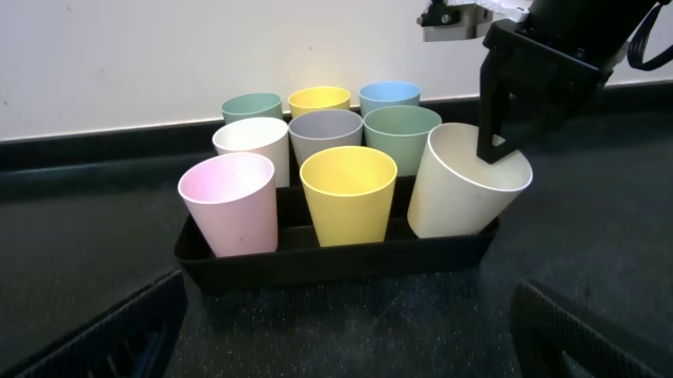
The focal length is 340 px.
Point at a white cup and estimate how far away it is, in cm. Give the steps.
Pixel: (466, 188)
Edge pixels: (417, 173), (512, 199)
Size in pixels = sqrt((512 - 417)^2 + (199 - 173)^2) = 98 px
Actual size ≈ 7.4 cm
Distance = focal length * actual size / size in pixels = 340 * 7.4 / 98 = 25.7 cm
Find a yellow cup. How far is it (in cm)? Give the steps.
Pixel: (349, 172)
Edge pixels: (346, 146), (354, 243)
Size in pixels = sqrt((354 - 346)^2 + (243 - 146)^2) = 97 px
Actual size ≈ 9.3 cm
Distance = focal length * actual size / size in pixels = 340 * 9.3 / 97 = 32.6 cm
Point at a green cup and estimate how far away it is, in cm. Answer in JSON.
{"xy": [398, 125], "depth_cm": 41.0}
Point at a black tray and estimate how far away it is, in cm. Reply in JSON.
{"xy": [302, 263], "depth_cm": 29.0}
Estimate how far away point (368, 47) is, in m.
0.528
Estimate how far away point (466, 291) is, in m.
0.293
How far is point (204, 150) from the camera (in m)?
0.560
